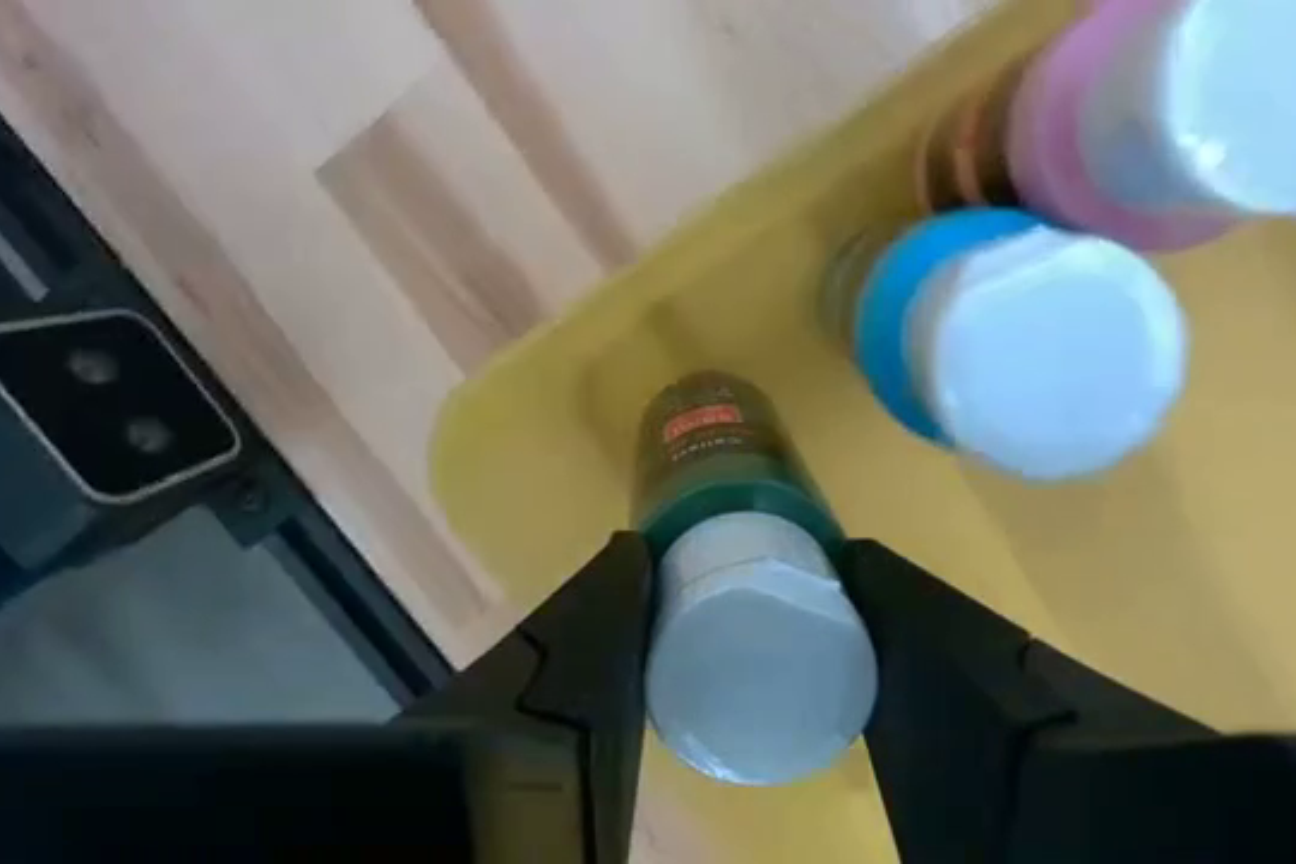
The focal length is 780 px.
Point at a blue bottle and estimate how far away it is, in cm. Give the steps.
Position in the image: (1014, 337)
Edges: (980, 459), (1056, 229)
Apparent size = √((1056 − 980)² + (459 − 229)²) = 242 px
Physical size ≈ 2.6 cm
Distance from the camera = focal length × physical size / apparent size = 780 × 2.6 / 242 = 8.4 cm
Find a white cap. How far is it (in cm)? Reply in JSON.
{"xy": [726, 519], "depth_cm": 9.8}
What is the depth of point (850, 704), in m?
0.083
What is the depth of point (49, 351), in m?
0.161
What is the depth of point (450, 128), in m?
0.179
